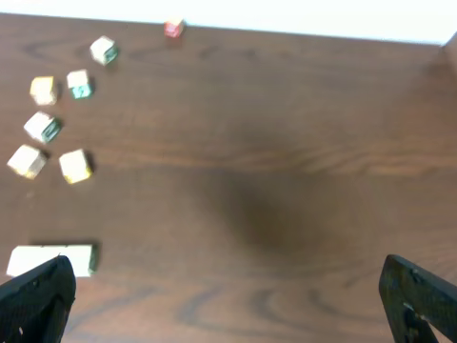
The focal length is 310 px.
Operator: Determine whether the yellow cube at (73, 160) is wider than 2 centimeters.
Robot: Yep
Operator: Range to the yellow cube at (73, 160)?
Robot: Around 0.443 meters
